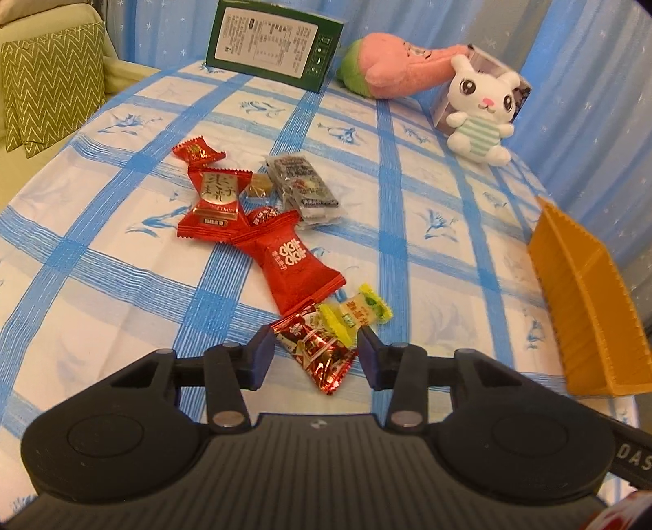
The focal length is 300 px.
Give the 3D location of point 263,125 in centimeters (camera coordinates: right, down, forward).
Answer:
(-6.4, -15.4, 32.5)

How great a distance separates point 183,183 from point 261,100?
8.01 inches

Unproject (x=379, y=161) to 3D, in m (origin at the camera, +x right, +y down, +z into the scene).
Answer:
(0.074, -0.119, 0.352)

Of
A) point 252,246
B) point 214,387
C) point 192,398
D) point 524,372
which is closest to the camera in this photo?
point 214,387

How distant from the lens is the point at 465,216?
341 mm

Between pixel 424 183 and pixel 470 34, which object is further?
pixel 470 34

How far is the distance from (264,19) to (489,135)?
406 mm

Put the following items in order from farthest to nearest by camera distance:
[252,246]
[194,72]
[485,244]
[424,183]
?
[194,72] → [424,183] → [485,244] → [252,246]

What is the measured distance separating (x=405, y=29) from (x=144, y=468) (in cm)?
89.2

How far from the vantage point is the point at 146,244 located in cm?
19.0

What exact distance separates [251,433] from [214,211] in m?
0.166

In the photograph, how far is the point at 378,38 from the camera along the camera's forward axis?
44.9 centimetres

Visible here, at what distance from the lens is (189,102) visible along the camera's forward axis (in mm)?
319

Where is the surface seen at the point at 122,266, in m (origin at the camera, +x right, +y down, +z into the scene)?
(-0.130, 0.005, 0.173)

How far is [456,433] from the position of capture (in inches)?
2.05

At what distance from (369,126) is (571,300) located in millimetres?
354

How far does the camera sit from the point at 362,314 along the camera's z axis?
0.196 meters

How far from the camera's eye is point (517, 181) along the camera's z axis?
514 millimetres

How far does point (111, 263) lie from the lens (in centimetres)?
17.1

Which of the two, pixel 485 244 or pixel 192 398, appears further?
pixel 485 244

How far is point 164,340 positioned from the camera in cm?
15.5

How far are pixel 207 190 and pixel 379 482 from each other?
0.646 feet
